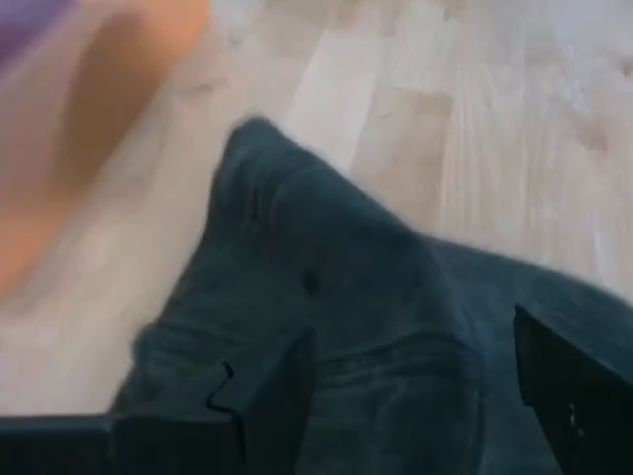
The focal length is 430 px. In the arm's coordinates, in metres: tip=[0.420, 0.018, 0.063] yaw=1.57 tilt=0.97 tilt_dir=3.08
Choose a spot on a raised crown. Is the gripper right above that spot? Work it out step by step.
Raised crown: at (383, 304)
Going straight down, the gripper lands at: (389, 380)
Gap right in the image ≈ -0.002 m
Gap up in the image ≈ 0.029 m
Image right, in the arm's axes = (cos(yaw), sin(yaw)) = (cos(1.57), sin(1.57)) = (0.001, 1.000)
Image up, in the arm's axes = (-sin(yaw), cos(yaw)) = (-1.000, 0.001)
Move = gap right · image right + gap up · image up = -0.002 · (0.001, 1.000) + 0.029 · (-1.000, 0.001) = (-0.029, -0.002) m
Target = tip + move = (0.420, 0.018) + (-0.029, -0.002) = (0.391, 0.016) m
Distance to move = √((-0.029)² + (-0.002)²) = 0.029 m
Lined up (within 0.02 m)? 0.029 ≥ 0.02, so no
